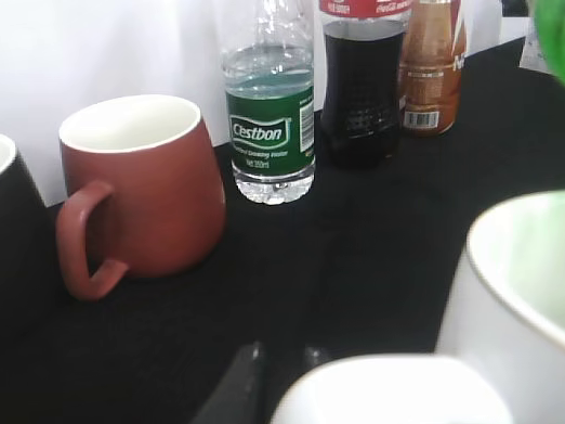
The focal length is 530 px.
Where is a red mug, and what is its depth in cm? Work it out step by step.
Pixel: (141, 183)
Edge pixels: (60, 210), (218, 170)
Size in the image = sqrt((218 - 60)^2 + (210 - 170)^2) = 163 px
Actual size ≈ 9.2 cm
Depth = focal length * actual size / size in the image = 530 * 9.2 / 163 = 29.9 cm
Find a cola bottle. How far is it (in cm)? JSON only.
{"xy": [363, 82], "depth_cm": 38.2}
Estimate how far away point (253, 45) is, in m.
0.334
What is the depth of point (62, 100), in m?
0.383
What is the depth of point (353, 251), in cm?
32.0
